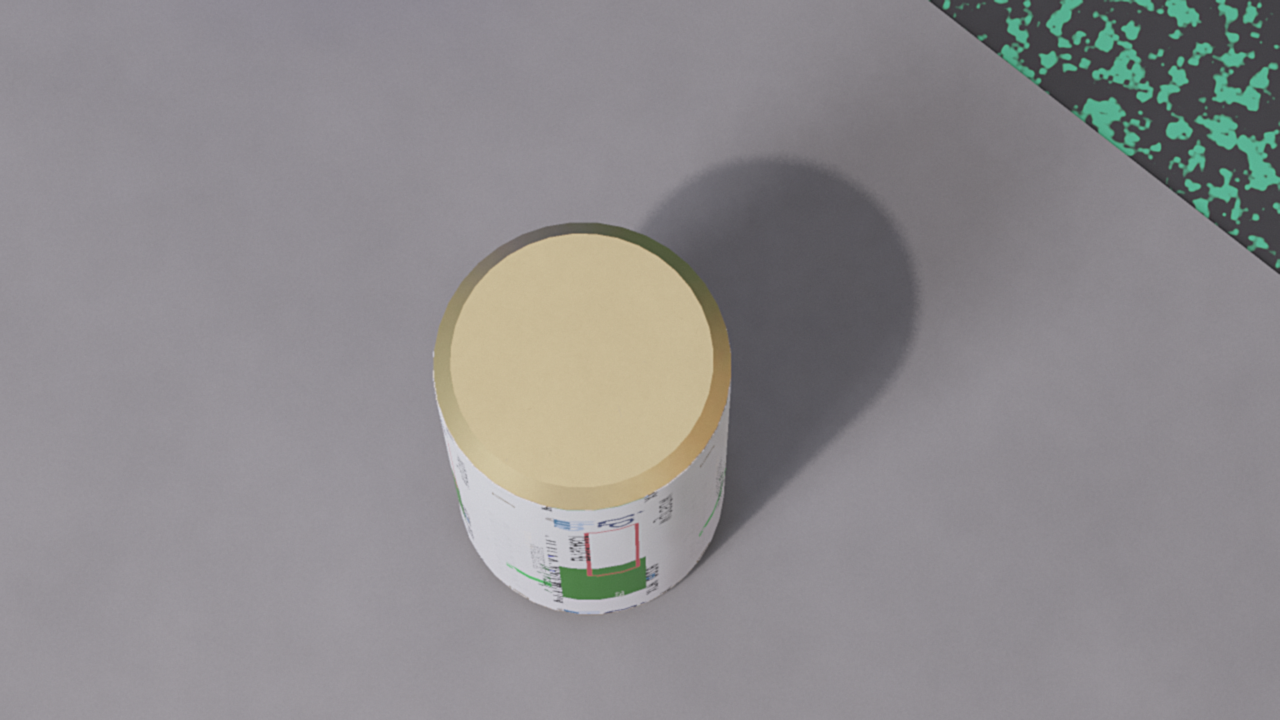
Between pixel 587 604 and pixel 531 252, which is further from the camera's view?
pixel 587 604

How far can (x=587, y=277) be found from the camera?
86.6 centimetres

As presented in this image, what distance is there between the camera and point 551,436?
856mm

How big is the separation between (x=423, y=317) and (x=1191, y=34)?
0.694ft

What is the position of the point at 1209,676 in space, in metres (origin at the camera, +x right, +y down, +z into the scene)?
(0.141, 0.078, 0.965)

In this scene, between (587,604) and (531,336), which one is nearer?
(531,336)

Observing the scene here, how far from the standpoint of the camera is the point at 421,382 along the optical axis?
986 millimetres

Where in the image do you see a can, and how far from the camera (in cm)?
(585, 414), 85.8 cm

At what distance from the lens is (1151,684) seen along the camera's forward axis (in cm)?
96.5

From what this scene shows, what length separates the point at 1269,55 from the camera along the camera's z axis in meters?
1.010

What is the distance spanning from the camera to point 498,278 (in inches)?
34.09

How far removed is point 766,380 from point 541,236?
132mm

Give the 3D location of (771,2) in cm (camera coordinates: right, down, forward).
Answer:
(3.4, -9.3, 101.3)

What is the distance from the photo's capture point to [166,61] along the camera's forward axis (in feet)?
3.311

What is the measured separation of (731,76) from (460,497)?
0.479 ft

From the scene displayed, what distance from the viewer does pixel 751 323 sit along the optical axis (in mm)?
990
